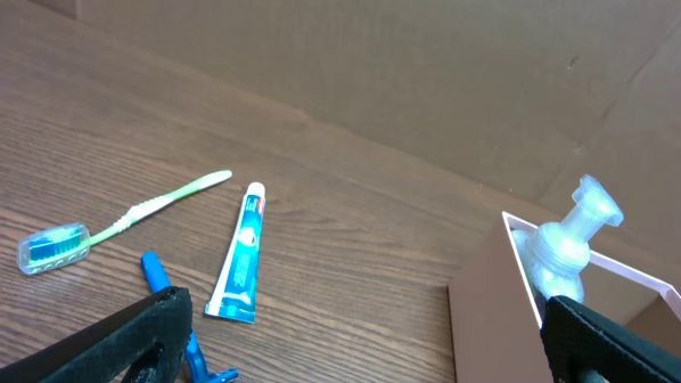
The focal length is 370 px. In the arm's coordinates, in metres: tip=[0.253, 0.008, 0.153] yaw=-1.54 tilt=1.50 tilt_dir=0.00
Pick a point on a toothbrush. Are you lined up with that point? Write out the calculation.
Toothbrush: pixel (54, 247)
Going straight down, the gripper lands: below the picture
Offset right in the picture ≈ -0.152 m
Offset up in the picture ≈ 0.114 m
Picture right, in the arm's axes = (cos(yaw), sin(yaw)) = (cos(-1.54), sin(-1.54)) = (0.031, -1.000)
Picture up, in the arm's axes = (-sin(yaw), cos(yaw)) = (1.000, 0.031)
Move = offset right × picture right + offset up × picture up = -0.152 × (0.031, -1.000) + 0.114 × (1.000, 0.031) = (0.109, 0.156) m
Target = tip + move = (0.253, 0.008) + (0.109, 0.156) = (0.362, 0.164) m
Distance to move = √(0.109² + 0.156²) = 0.190 m
Lined up (within 0.02 m)? 0.190 ≥ 0.02, so no
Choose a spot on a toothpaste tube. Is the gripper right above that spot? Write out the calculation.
Toothpaste tube: pixel (231, 304)
Going straight down, the gripper lands: below the picture
Offset right in the picture ≈ -0.035 m
Offset up in the picture ≈ 0.114 m
Picture right, in the arm's axes = (cos(yaw), sin(yaw)) = (cos(-1.54), sin(-1.54)) = (0.031, -1.000)
Picture up, in the arm's axes = (-sin(yaw), cos(yaw)) = (1.000, 0.031)
Move = offset right × picture right + offset up × picture up = -0.035 × (0.031, -1.000) + 0.114 × (1.000, 0.031) = (0.113, 0.039) m
Target = tip + move = (0.253, 0.008) + (0.113, 0.039) = (0.366, 0.047) m
Distance to move = √(0.113² + 0.039²) = 0.120 m
Lined up (within 0.02 m)? 0.120 ≥ 0.02, so no
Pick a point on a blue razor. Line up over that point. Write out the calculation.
Blue razor: pixel (153, 269)
Going straight down, the gripper lands: below the picture
Offset right in the picture ≈ -0.093 m
Offset up in the picture ≈ 0.122 m
Picture right, in the arm's axes = (cos(yaw), sin(yaw)) = (cos(-1.54), sin(-1.54)) = (0.031, -1.000)
Picture up, in the arm's axes = (-sin(yaw), cos(yaw)) = (1.000, 0.031)
Move = offset right × picture right + offset up × picture up = -0.093 × (0.031, -1.000) + 0.122 × (1.000, 0.031) = (0.119, 0.097) m
Target = tip + move = (0.253, 0.008) + (0.119, 0.097) = (0.372, 0.105) m
Distance to move = √(0.119² + 0.097²) = 0.154 m
Lined up to begin with (within 0.02 m)? 0.154 ≥ 0.02, so no
